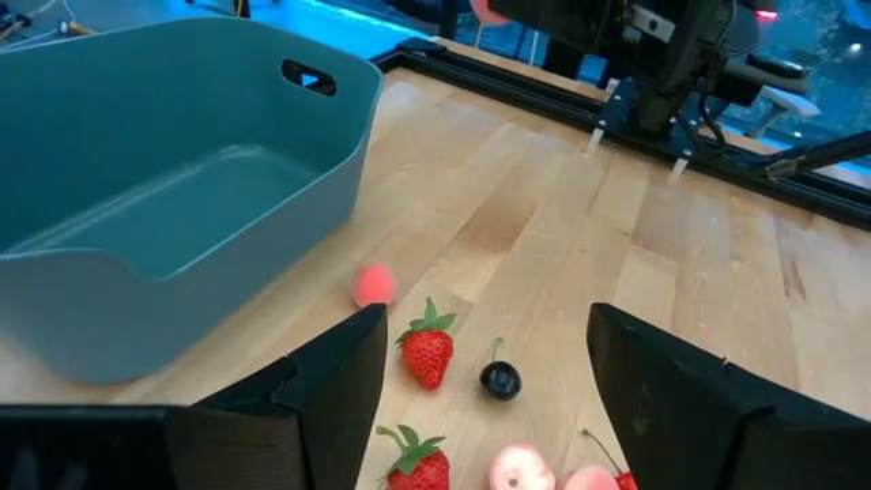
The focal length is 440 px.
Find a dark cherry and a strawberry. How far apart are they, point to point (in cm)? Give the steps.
Dark cherry: pixel (500, 376), depth ≈ 26.6 cm
Strawberry: pixel (425, 342), depth ≈ 26.9 cm
Difference across the image ≈ 5.0 cm
Depth difference = 26.9 - 26.6 = 0.3 cm
Straight-line distance = √(difference across the image² + depth difference²) = √(5.0² + 0.3²) = 5.0 cm
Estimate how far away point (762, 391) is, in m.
0.063
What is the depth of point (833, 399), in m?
0.315
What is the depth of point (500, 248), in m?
0.385
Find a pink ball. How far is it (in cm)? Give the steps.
Location: (373, 281)
Opposite edges: (354, 285), (396, 285)
Size in the image = 396 - 354 = 42 px
Actual size ≈ 2.9 cm
Distance = focal length × actual size / size in the image = 440 × 2.9 / 42 = 30.4 cm
